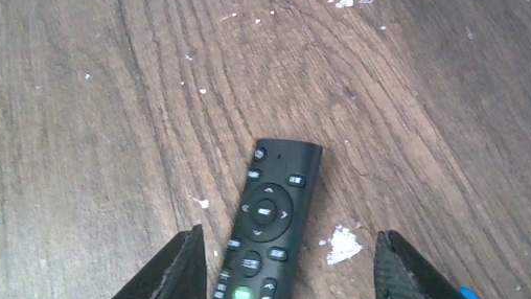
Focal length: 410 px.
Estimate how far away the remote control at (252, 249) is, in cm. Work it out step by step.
True size ≈ 3.5 cm
Endpoints: (226, 244), (296, 259)
Size in the image = √((296 − 226)² + (259 − 244)²) = 72 px
Depth = focal length × true size / size in the image = 410 × 3.5 / 72 = 19.9 cm
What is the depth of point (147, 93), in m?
0.249
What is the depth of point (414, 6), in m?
0.285
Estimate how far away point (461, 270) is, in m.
0.213
